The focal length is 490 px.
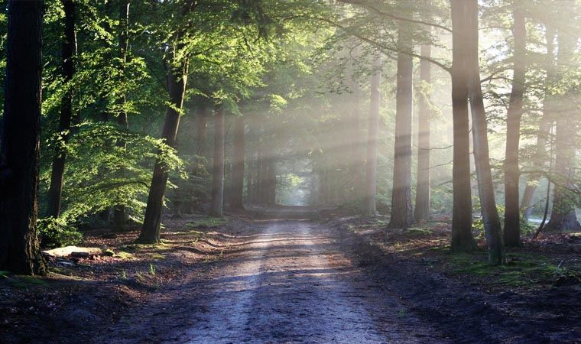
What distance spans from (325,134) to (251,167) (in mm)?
23914

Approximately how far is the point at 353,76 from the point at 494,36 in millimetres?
18343

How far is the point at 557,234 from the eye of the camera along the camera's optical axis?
18266 mm

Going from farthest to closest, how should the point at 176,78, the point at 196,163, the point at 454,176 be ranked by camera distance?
1. the point at 196,163
2. the point at 176,78
3. the point at 454,176

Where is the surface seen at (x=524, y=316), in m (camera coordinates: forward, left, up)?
(6.95, -3.33, -2.05)

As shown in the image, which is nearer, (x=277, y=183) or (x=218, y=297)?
(x=218, y=297)

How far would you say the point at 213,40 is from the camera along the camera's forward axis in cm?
1569

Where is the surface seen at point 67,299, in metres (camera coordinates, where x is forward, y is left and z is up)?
(7.89, 3.61, -2.06)

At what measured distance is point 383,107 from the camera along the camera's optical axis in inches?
1439

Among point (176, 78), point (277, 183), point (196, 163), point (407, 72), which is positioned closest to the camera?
point (176, 78)

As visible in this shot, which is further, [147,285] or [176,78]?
[176,78]

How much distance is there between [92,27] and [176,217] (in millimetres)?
14975

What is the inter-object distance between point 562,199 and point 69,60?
1537 centimetres

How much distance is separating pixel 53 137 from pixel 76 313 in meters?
7.26

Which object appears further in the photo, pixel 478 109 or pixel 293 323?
pixel 478 109

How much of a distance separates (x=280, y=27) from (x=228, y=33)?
298 cm

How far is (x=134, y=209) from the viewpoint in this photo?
16844mm

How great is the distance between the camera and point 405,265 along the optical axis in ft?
41.6

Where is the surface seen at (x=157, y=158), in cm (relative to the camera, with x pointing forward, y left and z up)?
(1588, 434, 44)

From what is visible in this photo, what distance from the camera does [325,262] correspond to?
14.2 meters

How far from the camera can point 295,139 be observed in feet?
141

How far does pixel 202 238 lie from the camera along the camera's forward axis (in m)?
19.0

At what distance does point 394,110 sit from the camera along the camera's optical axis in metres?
38.8
